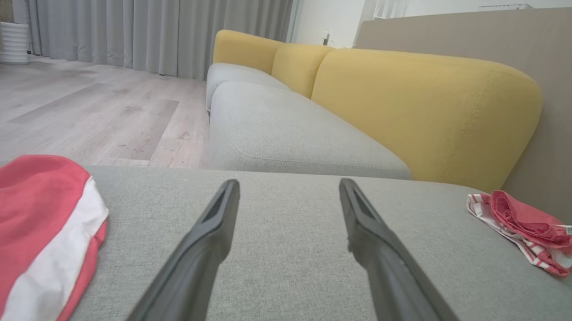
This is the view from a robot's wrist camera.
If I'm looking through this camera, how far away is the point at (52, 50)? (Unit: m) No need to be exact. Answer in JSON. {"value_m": 2.9}
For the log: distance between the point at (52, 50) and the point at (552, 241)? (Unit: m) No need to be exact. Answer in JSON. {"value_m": 4.2}
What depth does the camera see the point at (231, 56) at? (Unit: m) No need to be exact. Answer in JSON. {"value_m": 2.6}
